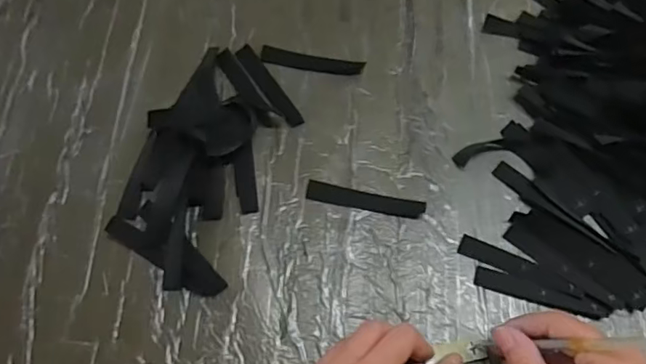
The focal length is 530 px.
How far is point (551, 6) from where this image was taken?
0.473 m

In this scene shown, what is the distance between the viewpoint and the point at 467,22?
1.562 ft

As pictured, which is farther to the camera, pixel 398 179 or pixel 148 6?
pixel 148 6

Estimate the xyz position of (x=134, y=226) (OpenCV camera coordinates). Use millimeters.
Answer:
(-141, 33, 400)

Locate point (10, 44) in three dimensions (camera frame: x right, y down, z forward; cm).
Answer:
(-27.4, -12.1, 47.4)

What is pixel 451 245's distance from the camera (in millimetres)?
393

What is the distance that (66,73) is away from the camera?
465 mm

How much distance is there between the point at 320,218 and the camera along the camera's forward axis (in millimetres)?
406

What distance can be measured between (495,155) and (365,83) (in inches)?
4.88

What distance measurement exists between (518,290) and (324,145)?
18.4 centimetres

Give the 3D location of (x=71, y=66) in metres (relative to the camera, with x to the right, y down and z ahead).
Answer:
(-0.218, -0.100, 0.467)

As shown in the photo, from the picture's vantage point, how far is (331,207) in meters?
0.408

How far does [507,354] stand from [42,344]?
0.309 m

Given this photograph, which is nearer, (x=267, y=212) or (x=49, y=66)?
(x=267, y=212)

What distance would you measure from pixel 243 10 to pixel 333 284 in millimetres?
268

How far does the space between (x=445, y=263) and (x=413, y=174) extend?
75 millimetres

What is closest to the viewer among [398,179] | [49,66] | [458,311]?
[458,311]

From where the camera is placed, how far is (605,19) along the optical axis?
0.444m

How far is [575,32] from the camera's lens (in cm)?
45.1

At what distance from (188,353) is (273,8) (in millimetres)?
310

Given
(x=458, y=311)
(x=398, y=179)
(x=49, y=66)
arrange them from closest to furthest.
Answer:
(x=458, y=311)
(x=398, y=179)
(x=49, y=66)

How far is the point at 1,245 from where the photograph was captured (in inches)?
15.80
